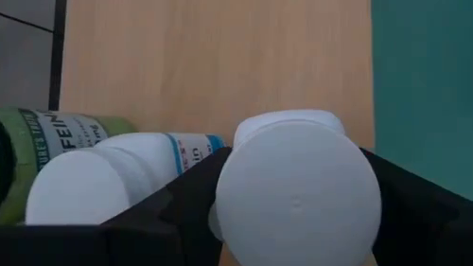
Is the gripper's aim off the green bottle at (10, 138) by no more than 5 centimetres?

nope

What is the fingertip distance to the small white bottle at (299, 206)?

Distance is 3.9 centimetres.

